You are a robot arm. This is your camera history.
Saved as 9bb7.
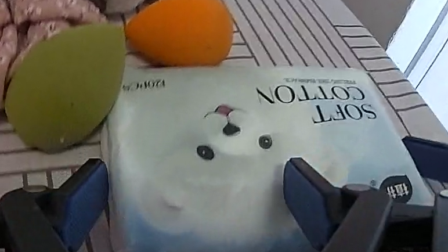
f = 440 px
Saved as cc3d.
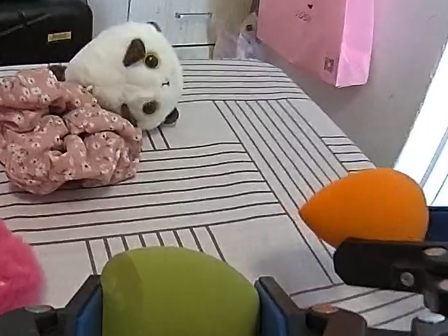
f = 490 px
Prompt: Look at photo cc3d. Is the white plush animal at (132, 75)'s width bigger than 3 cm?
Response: Yes

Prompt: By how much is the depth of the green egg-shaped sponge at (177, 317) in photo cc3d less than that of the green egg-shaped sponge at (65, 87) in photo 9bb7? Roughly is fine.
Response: 3 cm

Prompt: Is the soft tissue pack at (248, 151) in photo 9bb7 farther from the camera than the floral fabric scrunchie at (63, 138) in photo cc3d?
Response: No

